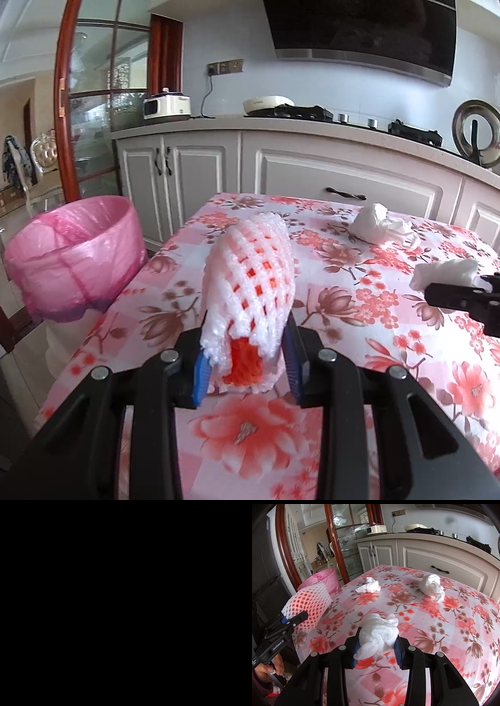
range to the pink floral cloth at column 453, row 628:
7.0 inches
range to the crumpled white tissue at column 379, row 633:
3.6 inches
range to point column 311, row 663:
2.0 inches
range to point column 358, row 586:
15.6 inches
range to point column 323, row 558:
84.3 inches
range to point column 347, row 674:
5.8 inches
